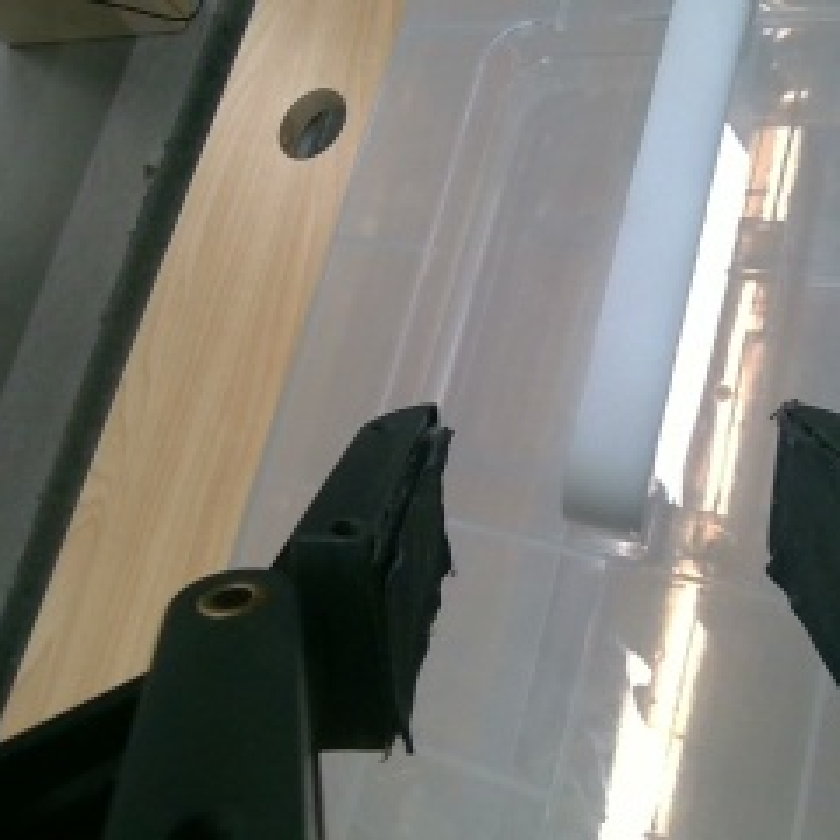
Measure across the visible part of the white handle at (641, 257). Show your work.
True size ≈ 1.1 cm
Opposite edges: (614, 252), (689, 267)
Size in the image = √((689 - 614)² + (267 - 252)²) = 76 px
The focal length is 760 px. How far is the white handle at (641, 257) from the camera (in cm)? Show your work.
Depth = focal length · true size / size in the image = 760 · 1.1 / 76 = 11.0 cm
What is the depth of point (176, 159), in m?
1.416
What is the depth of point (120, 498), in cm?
44.1
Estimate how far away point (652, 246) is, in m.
0.113
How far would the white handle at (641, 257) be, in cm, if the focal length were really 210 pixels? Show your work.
Depth = focal length · true size / size in the image = 210 · 1.1 / 76 = 3.0 cm
